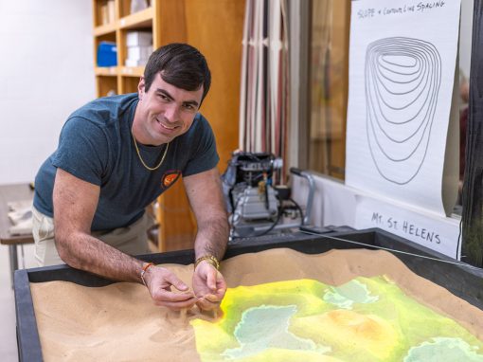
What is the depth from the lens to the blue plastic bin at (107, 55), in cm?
416.0
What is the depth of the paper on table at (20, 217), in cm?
243.2
